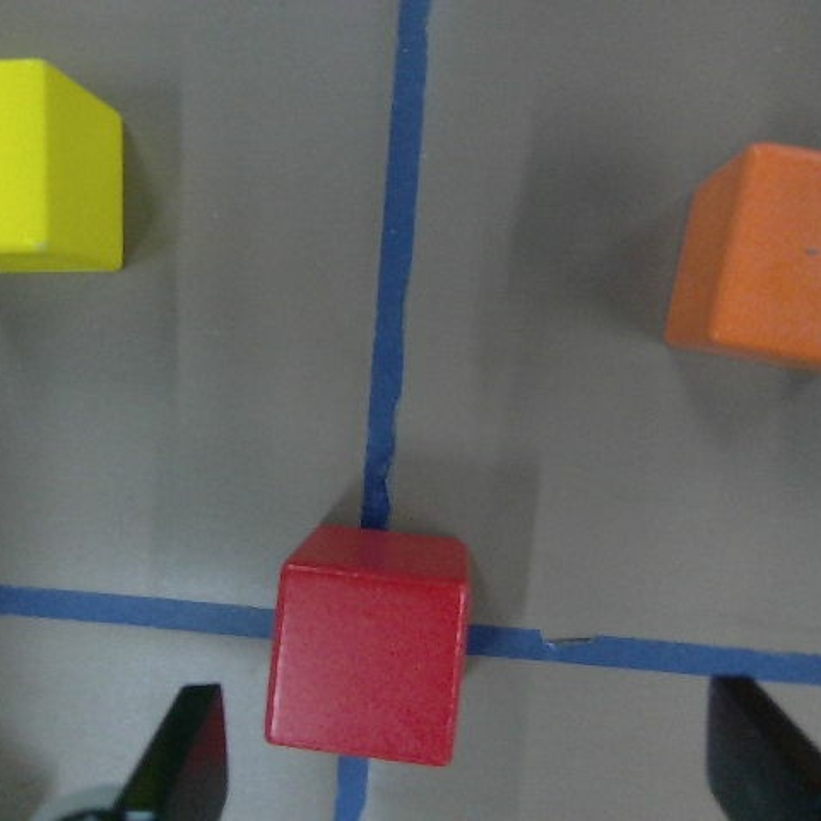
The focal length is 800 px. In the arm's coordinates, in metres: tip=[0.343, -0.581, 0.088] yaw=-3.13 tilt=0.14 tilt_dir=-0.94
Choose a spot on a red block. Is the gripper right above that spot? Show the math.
Red block: at (368, 664)
Going straight down, the gripper lands at: (462, 638)
Gap right in the picture ≈ -0.024 m
Gap up in the picture ≈ -0.007 m
Picture right, in the arm's axes = (cos(yaw), sin(yaw)) = (cos(-3.13), sin(-3.13)) = (-1.000, -0.012)
Picture up, in the arm's axes = (-sin(yaw), cos(yaw)) = (0.012, -1.000)
Move = gap right × picture right + gap up × picture up = -0.024 × (-1.000, -0.012) + (-0.007) × (0.012, -1.000) = (0.024, 0.007) m
Target = tip + move = (0.343, -0.581) + (0.024, 0.007) = (0.367, -0.574) m
Distance to move = √(0.024² + 0.007²) = 0.025 m
Lined up (within 0.02 m)? 0.025 ≥ 0.02, so no
